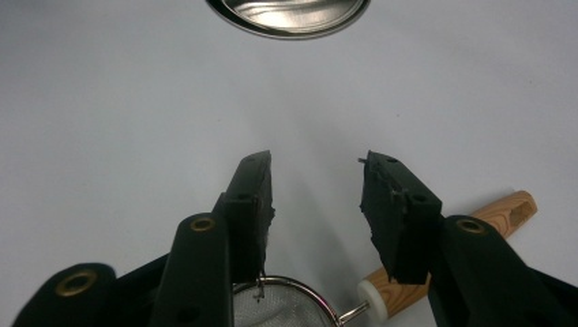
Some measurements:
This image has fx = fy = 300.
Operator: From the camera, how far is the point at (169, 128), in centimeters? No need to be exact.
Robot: Estimated at 19 centimeters.
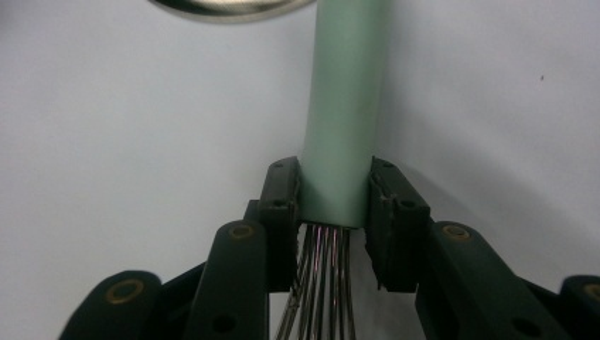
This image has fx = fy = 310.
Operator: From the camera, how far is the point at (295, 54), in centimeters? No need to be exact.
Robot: Estimated at 13 centimeters.
